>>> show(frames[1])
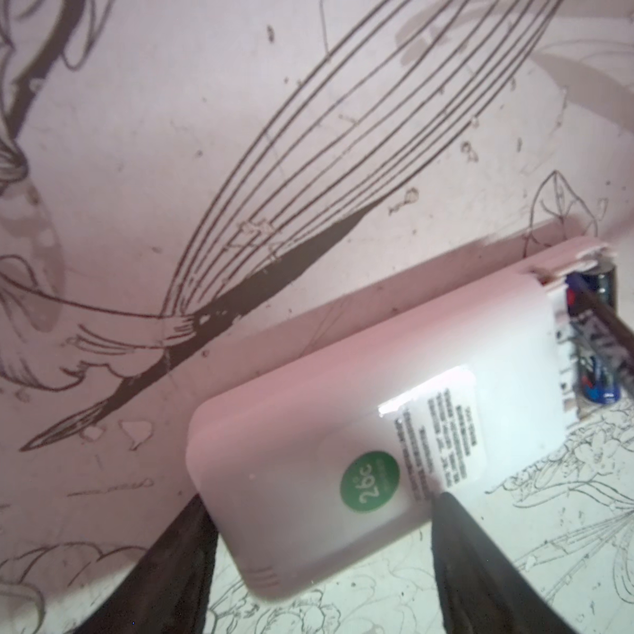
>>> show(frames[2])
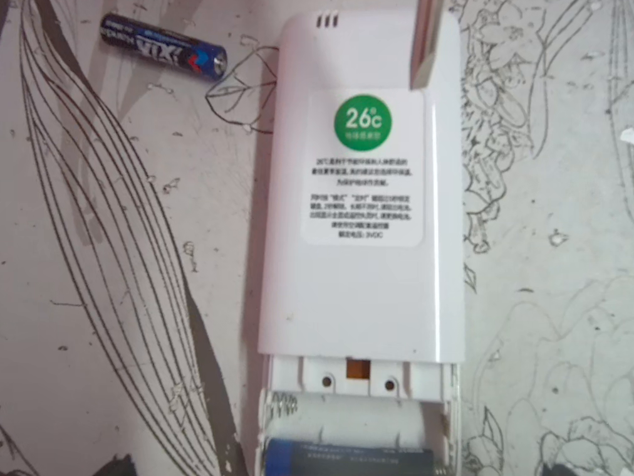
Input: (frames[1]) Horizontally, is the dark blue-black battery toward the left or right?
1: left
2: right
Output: 2
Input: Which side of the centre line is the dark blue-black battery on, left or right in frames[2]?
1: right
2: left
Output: 2
